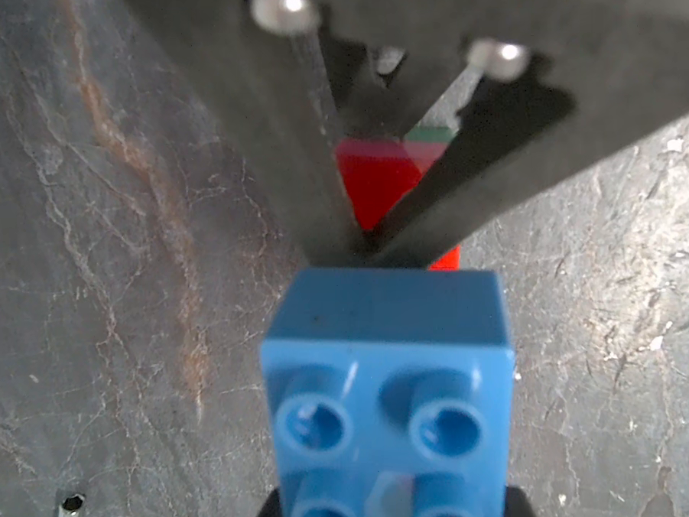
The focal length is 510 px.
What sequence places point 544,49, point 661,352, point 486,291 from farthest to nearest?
point 661,352
point 486,291
point 544,49

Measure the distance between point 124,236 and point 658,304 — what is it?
18.1 centimetres

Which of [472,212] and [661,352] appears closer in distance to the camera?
[472,212]

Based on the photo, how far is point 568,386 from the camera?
0.586ft

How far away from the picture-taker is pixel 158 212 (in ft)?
0.579

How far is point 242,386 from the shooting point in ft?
0.651

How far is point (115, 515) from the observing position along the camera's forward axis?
0.767 ft

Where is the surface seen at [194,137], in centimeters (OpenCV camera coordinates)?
(-4.6, -3.6, 16.5)

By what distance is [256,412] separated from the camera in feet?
0.663

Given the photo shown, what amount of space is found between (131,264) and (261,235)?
0.048m

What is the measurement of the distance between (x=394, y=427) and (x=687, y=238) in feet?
0.447

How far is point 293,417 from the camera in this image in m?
0.068

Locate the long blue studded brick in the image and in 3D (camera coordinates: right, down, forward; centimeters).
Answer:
(388, 424), at (0.6, 2.0, 6.7)

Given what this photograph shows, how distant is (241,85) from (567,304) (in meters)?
0.141

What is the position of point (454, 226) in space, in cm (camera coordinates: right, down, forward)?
(1.8, -0.5, 8.1)

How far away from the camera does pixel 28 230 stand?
187 mm

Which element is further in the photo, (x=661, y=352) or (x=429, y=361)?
(x=661, y=352)

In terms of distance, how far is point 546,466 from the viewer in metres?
0.193

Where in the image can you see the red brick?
(376,179)
